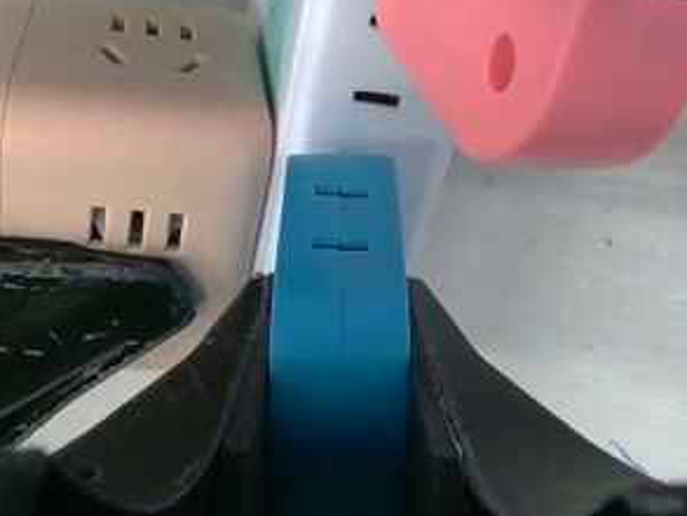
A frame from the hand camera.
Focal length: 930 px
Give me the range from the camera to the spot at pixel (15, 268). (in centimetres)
14.9 cm
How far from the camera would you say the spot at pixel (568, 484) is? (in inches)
2.8 in
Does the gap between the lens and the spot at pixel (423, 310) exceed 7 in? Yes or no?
No
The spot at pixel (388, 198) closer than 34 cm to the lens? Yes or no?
Yes
